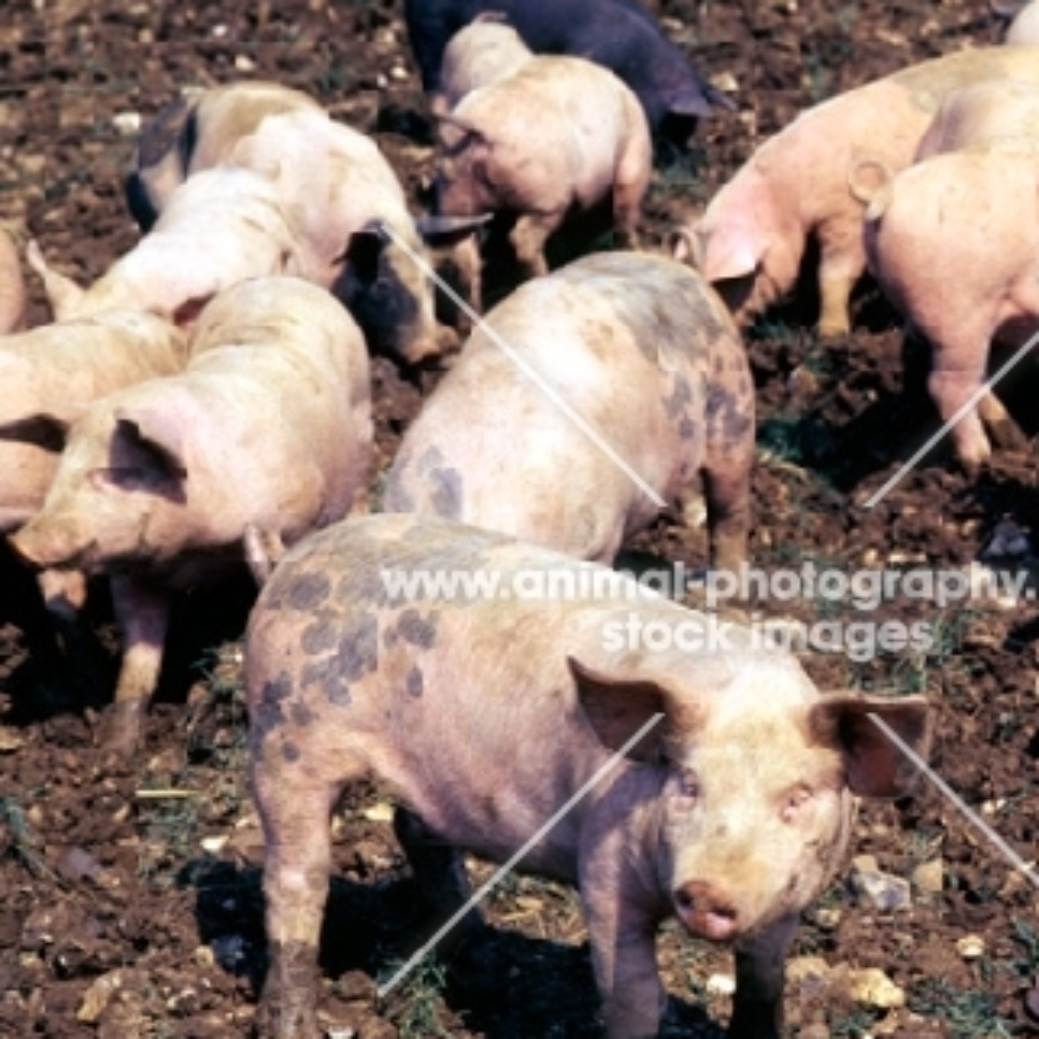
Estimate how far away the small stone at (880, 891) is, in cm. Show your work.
Edges: (851, 888), (911, 888)
True span ~ 14.0 cm
Span in pixels = 911 - 851 = 60 px
Focal length ~ 2640 px
Depth = focal length * true span / span in pixels = 2640 * 14.0 / 60 = 616.0 cm
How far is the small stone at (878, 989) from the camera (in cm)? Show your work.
Edges: (845, 990), (903, 990)
True span ~ 12.9 cm
Span in pixels = 903 - 845 = 58 px
Depth = focal length * true span / span in pixels = 2640 * 12.9 / 58 = 587.2 cm
